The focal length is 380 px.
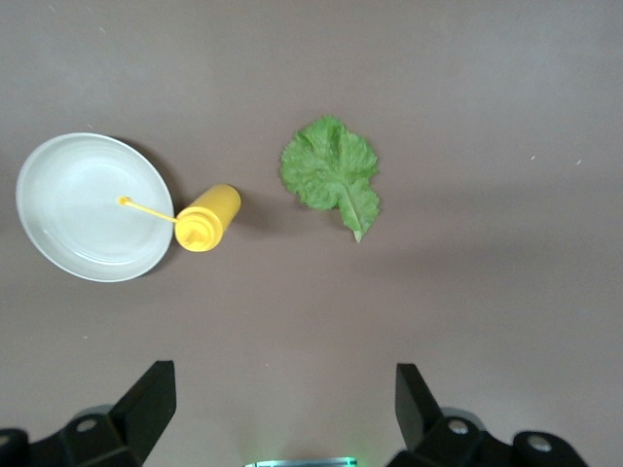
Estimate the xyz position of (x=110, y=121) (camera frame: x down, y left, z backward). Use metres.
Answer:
(-0.145, 0.258, -0.475)

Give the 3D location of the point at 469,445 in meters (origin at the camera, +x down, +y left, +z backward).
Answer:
(0.055, -0.040, -0.097)

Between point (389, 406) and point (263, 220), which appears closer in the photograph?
point (263, 220)

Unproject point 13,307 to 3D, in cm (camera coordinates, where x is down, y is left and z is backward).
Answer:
(10.7, 44.2, -54.8)

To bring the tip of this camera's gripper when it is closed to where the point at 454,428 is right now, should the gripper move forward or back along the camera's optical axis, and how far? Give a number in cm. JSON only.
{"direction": "back", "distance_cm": 6.1}

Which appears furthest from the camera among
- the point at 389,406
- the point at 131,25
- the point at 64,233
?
the point at 389,406

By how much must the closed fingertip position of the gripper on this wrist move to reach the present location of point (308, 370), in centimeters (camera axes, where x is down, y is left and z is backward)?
(15.2, -0.2, -42.4)

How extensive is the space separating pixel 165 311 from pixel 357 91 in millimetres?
409

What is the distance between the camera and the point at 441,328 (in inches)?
22.49

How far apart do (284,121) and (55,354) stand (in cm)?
49.5

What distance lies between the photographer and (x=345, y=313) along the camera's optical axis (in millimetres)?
560

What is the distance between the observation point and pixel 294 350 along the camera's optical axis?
57.8 cm

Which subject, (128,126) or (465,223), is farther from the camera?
(465,223)

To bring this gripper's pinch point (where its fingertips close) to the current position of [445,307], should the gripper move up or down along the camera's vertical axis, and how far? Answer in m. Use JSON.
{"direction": "down", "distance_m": 0.049}

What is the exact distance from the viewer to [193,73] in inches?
18.13

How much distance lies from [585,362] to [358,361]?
36.4cm

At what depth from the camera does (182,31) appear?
44.6 centimetres

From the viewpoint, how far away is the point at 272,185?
0.503 m

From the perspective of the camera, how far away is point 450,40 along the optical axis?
1.495 ft

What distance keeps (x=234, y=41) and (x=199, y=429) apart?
1.930ft

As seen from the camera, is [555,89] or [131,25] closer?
[131,25]

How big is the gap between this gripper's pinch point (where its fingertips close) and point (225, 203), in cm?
30.0

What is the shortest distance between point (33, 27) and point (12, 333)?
0.427 metres

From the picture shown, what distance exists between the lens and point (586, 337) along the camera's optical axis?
582 millimetres

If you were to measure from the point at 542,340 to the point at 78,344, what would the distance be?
71.5 cm

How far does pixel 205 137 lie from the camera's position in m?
0.483

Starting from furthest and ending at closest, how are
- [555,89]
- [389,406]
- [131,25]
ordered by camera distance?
[389,406] → [555,89] → [131,25]
